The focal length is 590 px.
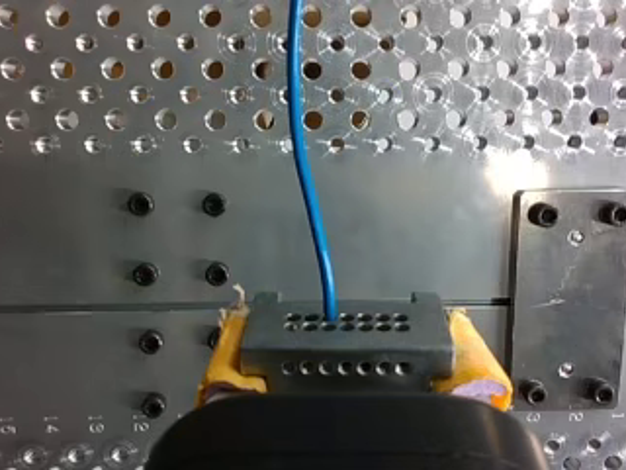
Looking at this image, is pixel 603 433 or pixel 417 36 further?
pixel 603 433

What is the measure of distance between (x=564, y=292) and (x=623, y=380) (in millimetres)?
54

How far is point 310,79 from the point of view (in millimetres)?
244

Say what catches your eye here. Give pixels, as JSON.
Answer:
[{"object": "grey connector", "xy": [347, 339]}, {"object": "blue cable", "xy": [298, 118]}]

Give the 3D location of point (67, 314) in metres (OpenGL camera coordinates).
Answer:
(-0.107, -0.035, -0.261)

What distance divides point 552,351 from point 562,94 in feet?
0.365

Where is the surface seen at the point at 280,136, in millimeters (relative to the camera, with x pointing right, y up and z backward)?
(-13, 41, -248)

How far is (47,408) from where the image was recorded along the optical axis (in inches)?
10.57

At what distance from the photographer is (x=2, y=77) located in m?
0.244

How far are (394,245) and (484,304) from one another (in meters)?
0.049

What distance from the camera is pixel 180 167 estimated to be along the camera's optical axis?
0.250 meters

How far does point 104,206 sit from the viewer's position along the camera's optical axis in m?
0.253

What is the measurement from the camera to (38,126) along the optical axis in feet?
0.812

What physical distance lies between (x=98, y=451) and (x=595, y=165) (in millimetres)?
255

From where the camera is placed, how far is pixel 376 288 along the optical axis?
25.9 cm

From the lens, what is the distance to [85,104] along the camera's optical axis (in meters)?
0.246

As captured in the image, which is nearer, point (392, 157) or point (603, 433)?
point (392, 157)
